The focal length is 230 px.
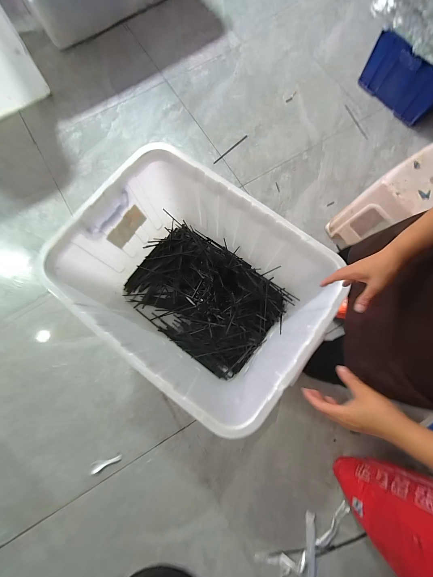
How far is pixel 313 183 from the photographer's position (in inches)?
42.58

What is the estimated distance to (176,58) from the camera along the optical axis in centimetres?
131.6

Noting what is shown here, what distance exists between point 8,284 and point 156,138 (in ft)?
3.233

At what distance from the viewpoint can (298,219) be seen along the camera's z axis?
1058 millimetres

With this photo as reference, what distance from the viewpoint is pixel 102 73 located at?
1.292 meters

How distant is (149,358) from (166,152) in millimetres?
587

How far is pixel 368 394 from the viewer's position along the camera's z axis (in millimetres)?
347

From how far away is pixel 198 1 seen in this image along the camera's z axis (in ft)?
4.367

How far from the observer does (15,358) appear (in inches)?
38.03

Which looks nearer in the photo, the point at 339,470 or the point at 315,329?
the point at 315,329

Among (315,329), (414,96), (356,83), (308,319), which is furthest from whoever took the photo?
(356,83)

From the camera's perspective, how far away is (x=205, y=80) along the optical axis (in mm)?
1196

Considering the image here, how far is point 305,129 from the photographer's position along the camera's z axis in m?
1.159

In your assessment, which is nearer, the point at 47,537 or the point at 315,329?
the point at 315,329

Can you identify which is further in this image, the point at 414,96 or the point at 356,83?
the point at 356,83

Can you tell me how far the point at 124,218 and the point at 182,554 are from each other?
1.163 metres

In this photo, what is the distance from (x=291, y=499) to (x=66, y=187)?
5.384ft

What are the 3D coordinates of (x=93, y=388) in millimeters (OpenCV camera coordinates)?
(-493, 400, 909)

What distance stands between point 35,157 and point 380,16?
1.695m

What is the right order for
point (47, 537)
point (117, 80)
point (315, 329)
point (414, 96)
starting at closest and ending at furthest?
point (315, 329) → point (47, 537) → point (414, 96) → point (117, 80)

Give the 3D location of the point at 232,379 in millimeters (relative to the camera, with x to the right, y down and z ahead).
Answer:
(63, 346, 864)

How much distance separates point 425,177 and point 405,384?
70.3 centimetres

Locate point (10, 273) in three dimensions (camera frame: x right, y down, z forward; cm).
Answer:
(-96.8, -6.9, 106.4)
